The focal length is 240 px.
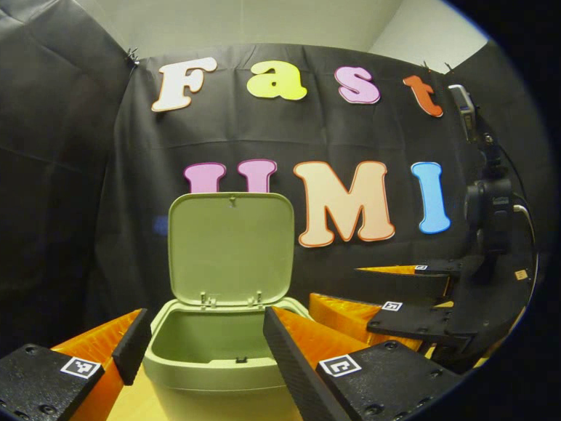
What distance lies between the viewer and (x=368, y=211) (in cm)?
75.9

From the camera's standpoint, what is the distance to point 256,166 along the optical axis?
29.04 inches

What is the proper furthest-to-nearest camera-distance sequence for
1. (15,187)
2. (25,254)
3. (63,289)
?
(63,289) → (25,254) → (15,187)

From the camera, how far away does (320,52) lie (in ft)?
2.66

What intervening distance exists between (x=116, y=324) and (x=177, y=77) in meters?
1.02

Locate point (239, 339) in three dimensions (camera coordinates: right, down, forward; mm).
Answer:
(-52, 249, 337)

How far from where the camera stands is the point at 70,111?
0.41 meters

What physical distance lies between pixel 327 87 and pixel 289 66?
182mm

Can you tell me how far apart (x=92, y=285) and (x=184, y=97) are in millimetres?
889

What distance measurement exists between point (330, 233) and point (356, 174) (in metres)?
0.24

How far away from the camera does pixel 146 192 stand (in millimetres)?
729

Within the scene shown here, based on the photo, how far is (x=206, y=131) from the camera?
0.75m

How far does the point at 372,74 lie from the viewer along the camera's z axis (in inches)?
31.92

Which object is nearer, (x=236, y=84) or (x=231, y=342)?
(x=231, y=342)

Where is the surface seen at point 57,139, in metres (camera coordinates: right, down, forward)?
(-0.581, -0.227, 0.379)

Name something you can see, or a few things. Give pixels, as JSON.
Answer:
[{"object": "pale green desktop bin", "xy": [210, 391]}]

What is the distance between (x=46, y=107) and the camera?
0.31 m

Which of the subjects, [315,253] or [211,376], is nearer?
[211,376]
